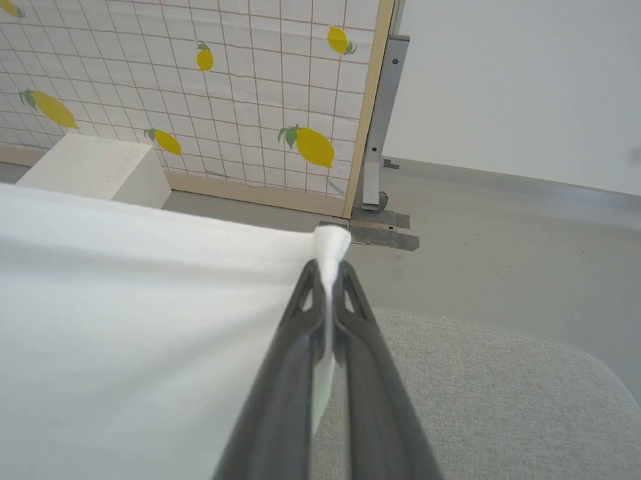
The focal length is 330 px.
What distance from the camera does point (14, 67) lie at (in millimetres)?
640

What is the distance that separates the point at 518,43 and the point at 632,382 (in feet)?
2.333

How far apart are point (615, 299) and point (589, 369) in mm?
642

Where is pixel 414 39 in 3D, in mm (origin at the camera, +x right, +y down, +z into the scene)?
(186, -400, 648)

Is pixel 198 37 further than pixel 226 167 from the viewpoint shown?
No

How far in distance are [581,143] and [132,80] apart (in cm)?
99.8

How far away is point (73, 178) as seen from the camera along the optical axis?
67.4 centimetres

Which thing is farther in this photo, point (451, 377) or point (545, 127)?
point (545, 127)

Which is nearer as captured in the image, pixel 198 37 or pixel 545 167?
pixel 198 37

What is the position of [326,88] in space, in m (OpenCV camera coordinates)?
(0.010, -0.272, 0.588)

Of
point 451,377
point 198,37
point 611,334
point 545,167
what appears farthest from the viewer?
point 545,167

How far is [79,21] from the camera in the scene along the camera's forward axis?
0.550 m

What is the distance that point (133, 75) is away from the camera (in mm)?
621

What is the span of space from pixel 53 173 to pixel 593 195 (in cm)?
138.1

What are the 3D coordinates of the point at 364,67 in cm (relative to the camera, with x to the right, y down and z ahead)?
(7.3, -28.9, 55.0)

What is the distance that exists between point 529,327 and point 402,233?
34.2 cm

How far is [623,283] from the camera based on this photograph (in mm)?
792

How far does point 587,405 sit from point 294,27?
0.599m

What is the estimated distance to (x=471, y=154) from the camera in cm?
83.7

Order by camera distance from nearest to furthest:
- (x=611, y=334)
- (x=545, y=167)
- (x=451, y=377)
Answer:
(x=451, y=377) → (x=611, y=334) → (x=545, y=167)

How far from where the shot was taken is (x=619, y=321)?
2.389 feet

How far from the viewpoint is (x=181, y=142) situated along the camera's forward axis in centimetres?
73.3

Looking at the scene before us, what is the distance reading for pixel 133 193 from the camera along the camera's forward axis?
0.716m
